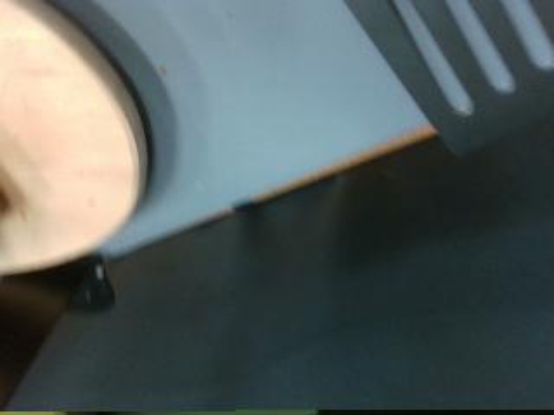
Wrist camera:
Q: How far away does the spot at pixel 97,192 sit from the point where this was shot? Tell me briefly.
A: About 6.5 inches.
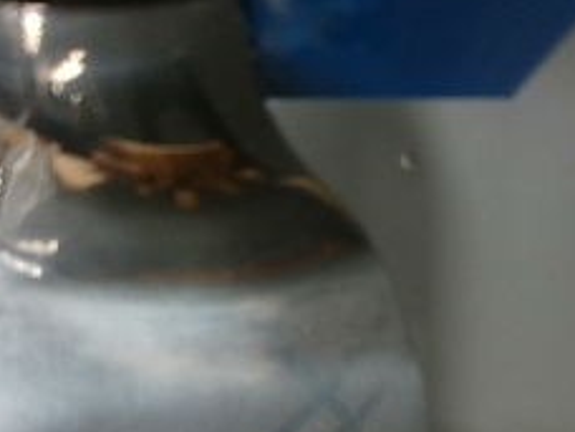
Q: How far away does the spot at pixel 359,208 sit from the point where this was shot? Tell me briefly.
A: About 4.6 inches.
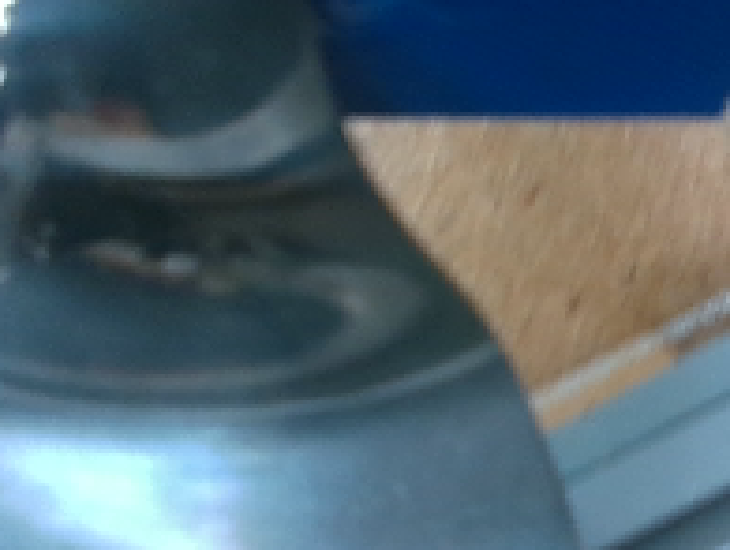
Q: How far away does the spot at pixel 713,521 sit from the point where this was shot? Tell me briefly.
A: About 7.3 inches.
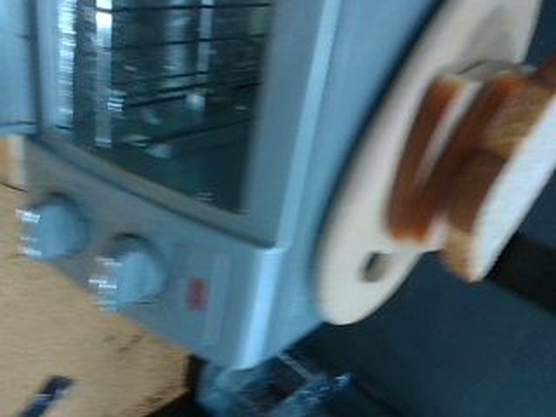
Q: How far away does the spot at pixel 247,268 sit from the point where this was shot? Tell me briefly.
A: About 9.7 inches.
